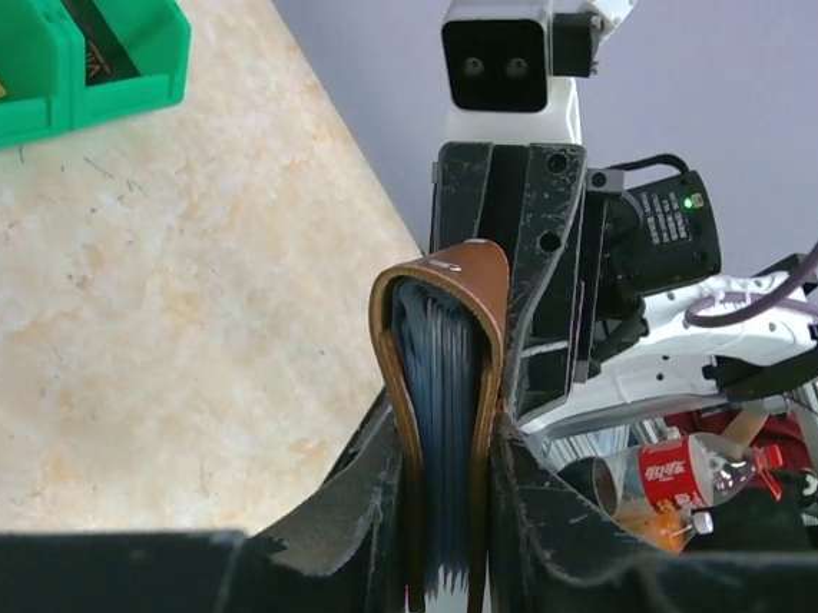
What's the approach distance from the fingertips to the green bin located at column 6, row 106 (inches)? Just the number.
11.3
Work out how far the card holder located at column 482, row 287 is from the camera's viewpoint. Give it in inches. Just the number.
4.7
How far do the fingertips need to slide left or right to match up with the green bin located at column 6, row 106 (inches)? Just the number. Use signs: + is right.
-11.2
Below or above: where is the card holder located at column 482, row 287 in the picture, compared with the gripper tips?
above
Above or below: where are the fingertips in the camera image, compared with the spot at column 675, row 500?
above
